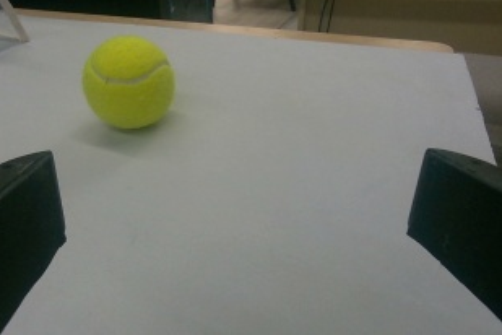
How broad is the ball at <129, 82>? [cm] 6.3 centimeters.
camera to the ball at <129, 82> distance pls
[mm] 231 millimeters.
